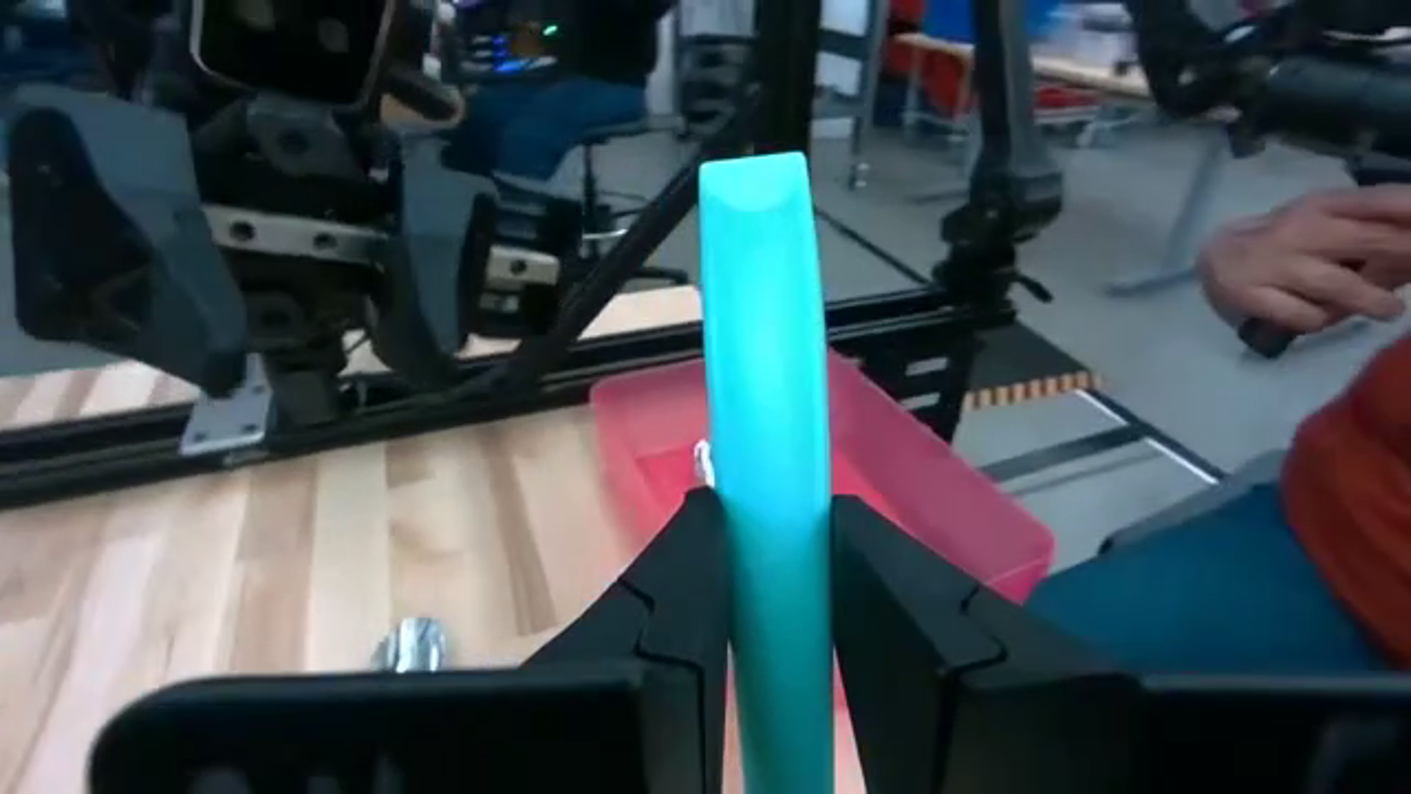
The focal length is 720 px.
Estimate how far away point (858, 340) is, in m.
0.67
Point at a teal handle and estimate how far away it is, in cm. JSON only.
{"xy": [761, 285], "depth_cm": 10.5}
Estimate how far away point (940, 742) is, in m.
0.06
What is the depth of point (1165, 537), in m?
0.66
